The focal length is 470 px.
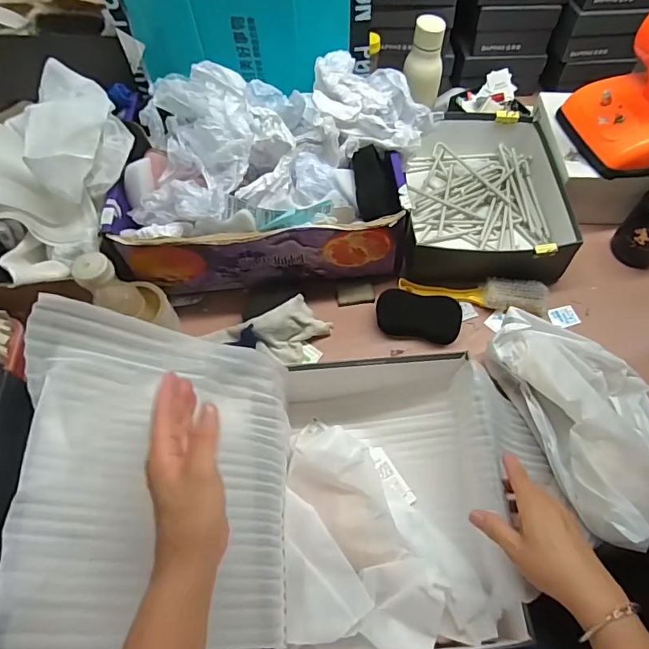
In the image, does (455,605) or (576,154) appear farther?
(576,154)

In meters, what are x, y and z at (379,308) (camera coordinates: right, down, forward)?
(0.089, -0.026, 0.706)

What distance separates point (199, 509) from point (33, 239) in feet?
1.631

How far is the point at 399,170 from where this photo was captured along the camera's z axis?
665 mm

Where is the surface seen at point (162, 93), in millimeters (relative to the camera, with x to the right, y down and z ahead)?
(-213, -314, 660)

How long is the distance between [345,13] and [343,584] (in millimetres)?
726

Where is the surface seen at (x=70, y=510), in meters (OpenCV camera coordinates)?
(-0.202, 0.150, 0.417)

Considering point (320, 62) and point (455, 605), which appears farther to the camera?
point (320, 62)

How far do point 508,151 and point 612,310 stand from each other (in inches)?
13.71

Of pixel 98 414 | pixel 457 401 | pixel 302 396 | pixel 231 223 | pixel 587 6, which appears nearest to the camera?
pixel 98 414

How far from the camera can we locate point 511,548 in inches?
16.49

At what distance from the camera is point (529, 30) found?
2.798 feet

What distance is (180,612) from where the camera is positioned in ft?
1.131

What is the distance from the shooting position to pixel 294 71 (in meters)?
0.727

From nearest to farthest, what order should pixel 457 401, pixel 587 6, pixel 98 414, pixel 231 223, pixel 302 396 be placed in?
pixel 98 414 → pixel 457 401 → pixel 231 223 → pixel 302 396 → pixel 587 6

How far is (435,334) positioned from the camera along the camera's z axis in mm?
696

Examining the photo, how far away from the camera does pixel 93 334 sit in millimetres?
465

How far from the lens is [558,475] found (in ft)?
1.746

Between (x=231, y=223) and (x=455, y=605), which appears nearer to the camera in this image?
(x=455, y=605)

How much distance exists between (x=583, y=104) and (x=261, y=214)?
552 mm

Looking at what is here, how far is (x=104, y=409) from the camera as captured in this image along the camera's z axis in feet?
1.501

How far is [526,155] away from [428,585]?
728mm

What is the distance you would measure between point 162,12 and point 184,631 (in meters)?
0.738
